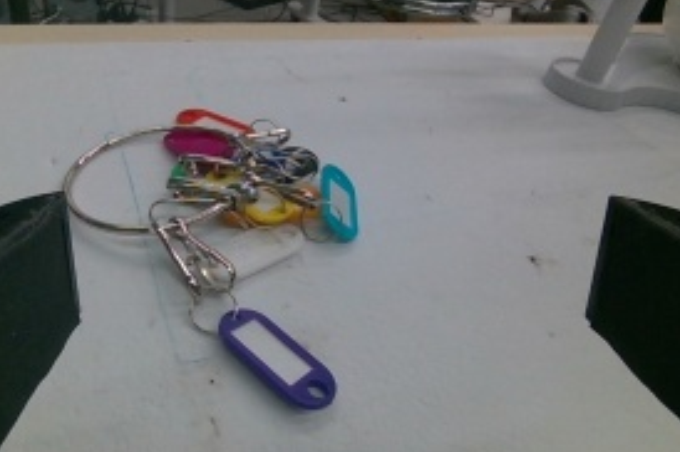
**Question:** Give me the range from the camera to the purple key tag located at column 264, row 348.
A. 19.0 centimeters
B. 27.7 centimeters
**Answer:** A

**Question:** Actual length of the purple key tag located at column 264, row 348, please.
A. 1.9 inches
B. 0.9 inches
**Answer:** A

